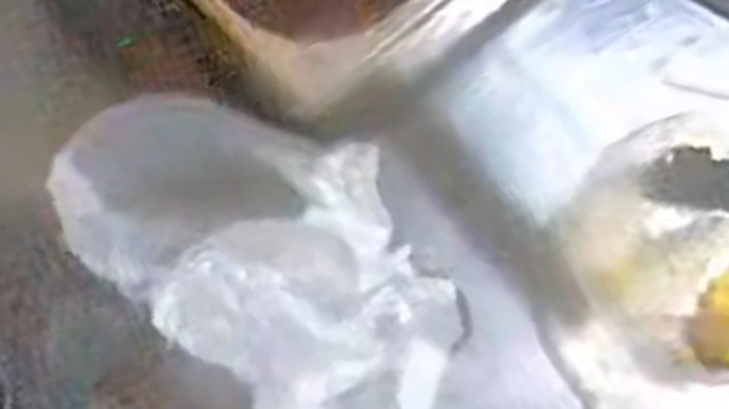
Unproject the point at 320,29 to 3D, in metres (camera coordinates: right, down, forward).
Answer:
(-0.030, -0.117, 0.841)

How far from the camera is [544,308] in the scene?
788 millimetres

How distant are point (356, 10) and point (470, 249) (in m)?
0.177

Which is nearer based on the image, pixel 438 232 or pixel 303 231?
pixel 303 231

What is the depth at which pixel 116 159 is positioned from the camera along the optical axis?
742 millimetres

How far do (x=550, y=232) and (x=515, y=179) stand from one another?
4.4 cm

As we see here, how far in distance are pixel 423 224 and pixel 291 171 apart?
0.097 meters

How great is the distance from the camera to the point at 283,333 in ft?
2.300

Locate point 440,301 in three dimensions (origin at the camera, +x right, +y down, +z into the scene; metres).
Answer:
(0.044, 0.056, 0.727)

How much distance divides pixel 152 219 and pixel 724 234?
34.3 centimetres

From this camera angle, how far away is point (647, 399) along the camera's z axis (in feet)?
2.546

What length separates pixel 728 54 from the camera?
815mm

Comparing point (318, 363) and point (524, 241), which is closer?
point (318, 363)

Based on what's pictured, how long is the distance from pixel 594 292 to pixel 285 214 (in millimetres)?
196

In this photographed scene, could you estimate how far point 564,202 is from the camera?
2.537 feet

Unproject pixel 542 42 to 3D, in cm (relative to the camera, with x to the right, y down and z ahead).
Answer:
(12.0, -10.9, 84.6)

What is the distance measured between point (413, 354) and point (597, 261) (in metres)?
0.138

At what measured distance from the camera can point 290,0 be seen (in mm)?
842

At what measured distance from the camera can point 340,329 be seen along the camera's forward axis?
709 mm

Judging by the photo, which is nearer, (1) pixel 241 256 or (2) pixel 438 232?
(1) pixel 241 256

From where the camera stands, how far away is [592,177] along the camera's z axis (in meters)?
0.776
